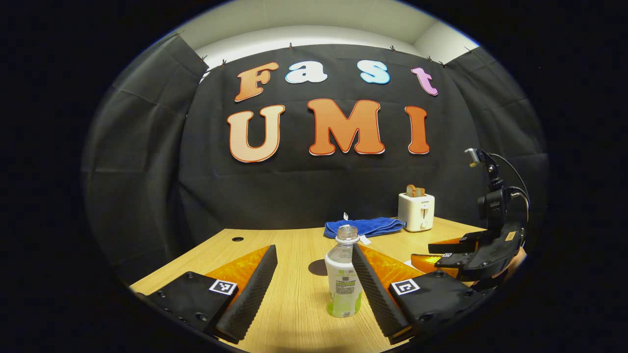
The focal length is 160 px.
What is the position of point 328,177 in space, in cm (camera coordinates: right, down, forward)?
(6.9, -1.4, 70.5)

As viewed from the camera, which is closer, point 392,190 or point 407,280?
point 407,280

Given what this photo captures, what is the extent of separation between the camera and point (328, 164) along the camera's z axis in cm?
69.7

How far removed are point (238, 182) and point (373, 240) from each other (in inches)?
26.05

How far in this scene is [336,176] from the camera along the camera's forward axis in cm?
70.6

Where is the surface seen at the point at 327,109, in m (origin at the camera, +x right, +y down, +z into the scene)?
(0.066, -0.374, 0.659)

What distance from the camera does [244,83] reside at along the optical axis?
26.16 inches

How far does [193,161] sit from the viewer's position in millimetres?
667

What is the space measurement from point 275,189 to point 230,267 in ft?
2.04

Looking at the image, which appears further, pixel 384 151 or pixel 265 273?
pixel 384 151

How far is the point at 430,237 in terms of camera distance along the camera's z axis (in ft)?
1.45

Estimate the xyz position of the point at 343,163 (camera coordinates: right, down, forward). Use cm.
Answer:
(13.6, -9.0, 69.9)

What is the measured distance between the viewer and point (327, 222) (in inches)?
27.93

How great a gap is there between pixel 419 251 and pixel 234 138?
3.042 ft

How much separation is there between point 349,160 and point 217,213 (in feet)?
2.43

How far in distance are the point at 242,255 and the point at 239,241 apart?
130 mm

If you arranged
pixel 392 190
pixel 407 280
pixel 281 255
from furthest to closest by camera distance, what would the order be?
pixel 392 190 → pixel 281 255 → pixel 407 280

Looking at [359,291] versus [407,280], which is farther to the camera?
[359,291]

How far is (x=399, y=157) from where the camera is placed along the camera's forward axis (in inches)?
27.65

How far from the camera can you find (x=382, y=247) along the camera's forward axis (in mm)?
465

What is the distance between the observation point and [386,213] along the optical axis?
74.8 cm

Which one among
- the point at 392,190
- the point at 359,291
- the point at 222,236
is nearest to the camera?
the point at 359,291

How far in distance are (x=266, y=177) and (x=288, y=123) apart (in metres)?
0.30
